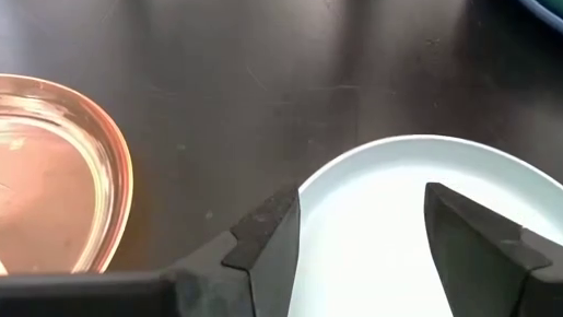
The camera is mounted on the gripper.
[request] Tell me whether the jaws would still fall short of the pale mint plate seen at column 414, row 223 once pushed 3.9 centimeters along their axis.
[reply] yes
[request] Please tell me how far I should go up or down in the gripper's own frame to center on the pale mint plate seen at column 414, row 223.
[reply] 4.5 centimeters down
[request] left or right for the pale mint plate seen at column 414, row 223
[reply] right
